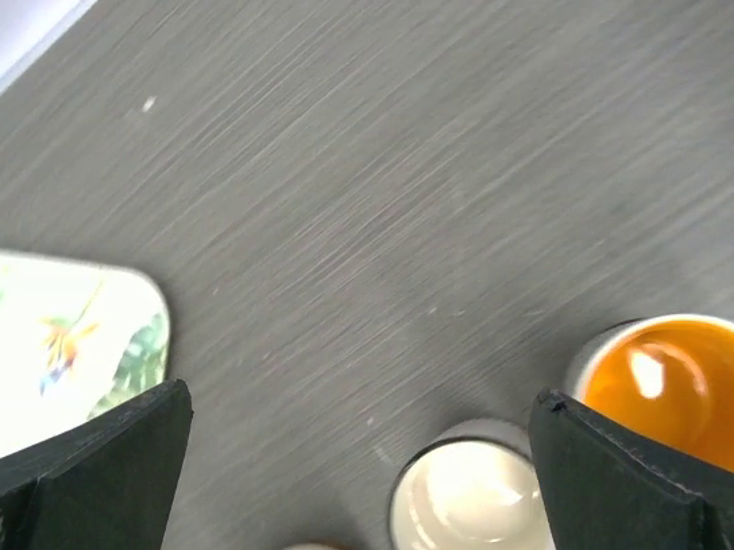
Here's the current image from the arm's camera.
<question>Robot, is the cream black-rimmed mug seen at (x=472, y=542) under 0.093 m from your finger tips? Write 1 for yes and 0 for no.</question>
<answer>0</answer>
